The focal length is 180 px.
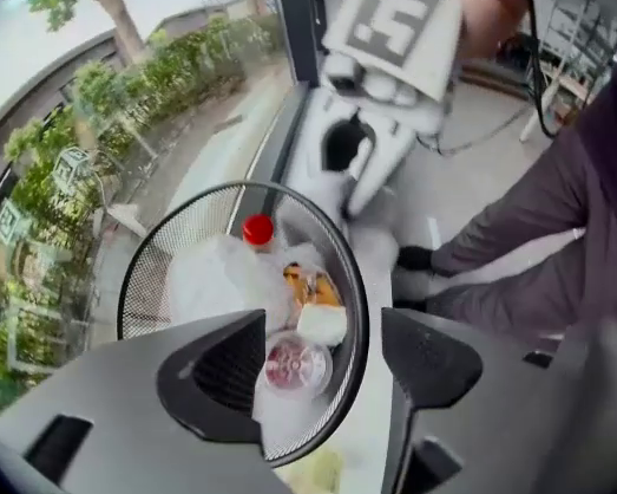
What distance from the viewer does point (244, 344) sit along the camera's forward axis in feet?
0.23

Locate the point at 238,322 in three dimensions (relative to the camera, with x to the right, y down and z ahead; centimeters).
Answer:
(-3.0, 3.2, 7.2)

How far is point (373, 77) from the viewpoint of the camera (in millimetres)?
82

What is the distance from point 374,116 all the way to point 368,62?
0.04 m

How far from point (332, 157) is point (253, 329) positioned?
16.0 centimetres

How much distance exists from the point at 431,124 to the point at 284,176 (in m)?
0.42

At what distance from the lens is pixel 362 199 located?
0.14 meters

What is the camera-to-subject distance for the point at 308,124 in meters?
0.53

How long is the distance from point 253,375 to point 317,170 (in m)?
0.16

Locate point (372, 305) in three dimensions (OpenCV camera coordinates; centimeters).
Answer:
(11.8, 11.3, 32.0)

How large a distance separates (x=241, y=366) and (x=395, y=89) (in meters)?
0.17

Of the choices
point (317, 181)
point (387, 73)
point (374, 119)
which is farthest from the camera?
point (317, 181)

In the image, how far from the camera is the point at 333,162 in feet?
0.55

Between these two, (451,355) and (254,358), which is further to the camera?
(254,358)

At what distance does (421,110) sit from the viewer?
8.4 centimetres

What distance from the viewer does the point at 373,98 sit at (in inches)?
3.78

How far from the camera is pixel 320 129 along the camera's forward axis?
0.14 m

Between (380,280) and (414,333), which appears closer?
(414,333)

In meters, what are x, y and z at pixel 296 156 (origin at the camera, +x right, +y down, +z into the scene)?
(-0.038, -0.264, 0.483)

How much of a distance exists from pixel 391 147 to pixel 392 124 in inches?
0.66

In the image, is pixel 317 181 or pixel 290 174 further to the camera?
pixel 290 174

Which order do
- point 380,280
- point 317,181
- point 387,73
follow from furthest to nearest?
1. point 380,280
2. point 317,181
3. point 387,73

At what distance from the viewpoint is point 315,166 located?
15.5 centimetres
